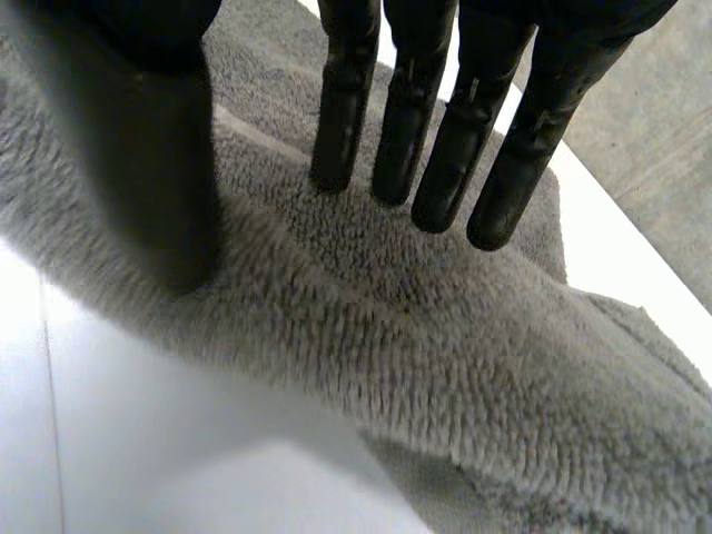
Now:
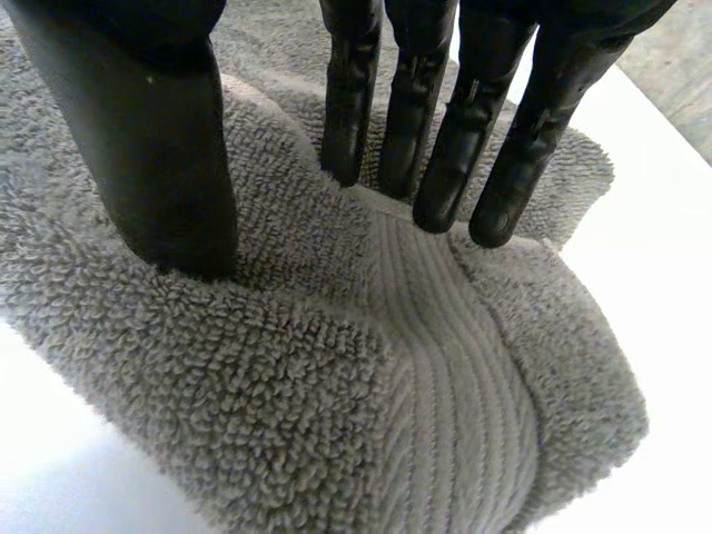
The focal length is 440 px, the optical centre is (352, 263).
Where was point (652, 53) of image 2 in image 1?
[599, 134]
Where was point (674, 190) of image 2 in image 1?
[630, 284]
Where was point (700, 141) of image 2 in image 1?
[647, 226]
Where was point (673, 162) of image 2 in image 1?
[626, 250]
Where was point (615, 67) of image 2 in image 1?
[564, 143]
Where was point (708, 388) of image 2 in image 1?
out of view
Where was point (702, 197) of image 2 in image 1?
[656, 290]
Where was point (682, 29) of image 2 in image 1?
[627, 114]
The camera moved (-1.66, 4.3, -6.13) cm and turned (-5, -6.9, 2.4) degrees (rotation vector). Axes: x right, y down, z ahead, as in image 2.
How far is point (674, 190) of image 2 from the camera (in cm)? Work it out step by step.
Match in image 1: (630, 284)
Lens distortion: small
Without the rotation = (630, 284) rotated by (5, 6.9, -2.4) degrees = (711, 232)
Parallax in y = 232 - 190 = 42 px
Pixels from centre = 232 - 263 = -31 px
Depth = (focal length * move down - pixels from centre * move ahead) / parallax = (440 * 4.3 - (-31) * (-6.13)) / 42 = (1892 - 190.03) / 42 = 1701.97 / 42 = 40.5 cm
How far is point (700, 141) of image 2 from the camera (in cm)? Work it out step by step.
Match in image 1: (647, 226)
Lens distortion: small
Without the rotation = (647, 226) rotated by (5, 6.9, -2.4) degrees = (733, 166)
Parallax in x = 733 - 700 = 33 px
Pixels from centre = 733 - 352 = 381 px
Depth = (focal length * move right - pixels from centre * move ahead) / parallax = (440 * (-1.66) - 381 * (-6.13)) / 33 = (-730.4 - (-2335.53)) / 33 = 1605.13 / 33 = 48.6 cm
